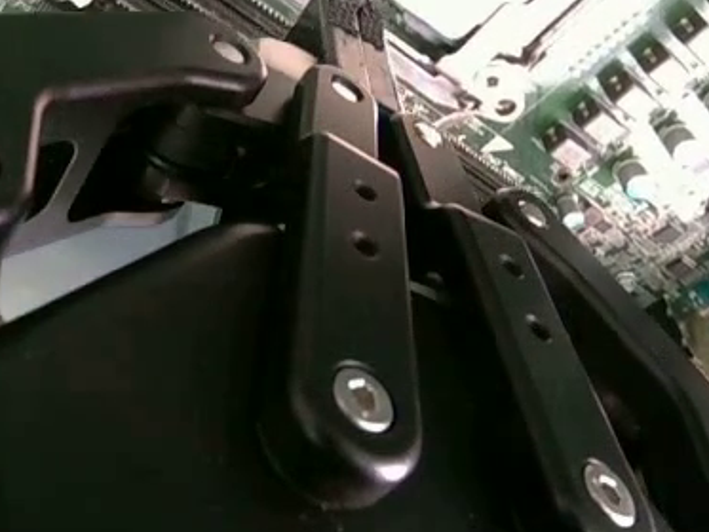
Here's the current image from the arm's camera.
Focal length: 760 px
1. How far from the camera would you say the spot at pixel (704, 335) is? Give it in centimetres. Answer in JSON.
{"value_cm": 26.4}
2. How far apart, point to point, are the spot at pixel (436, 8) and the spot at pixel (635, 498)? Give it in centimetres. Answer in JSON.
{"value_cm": 12.4}
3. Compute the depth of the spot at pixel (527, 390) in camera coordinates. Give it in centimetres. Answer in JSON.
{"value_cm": 8.7}
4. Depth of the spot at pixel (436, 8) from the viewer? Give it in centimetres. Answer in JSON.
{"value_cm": 17.4}
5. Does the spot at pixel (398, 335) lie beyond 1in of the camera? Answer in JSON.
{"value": true}
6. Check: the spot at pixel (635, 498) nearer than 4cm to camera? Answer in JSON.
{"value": false}
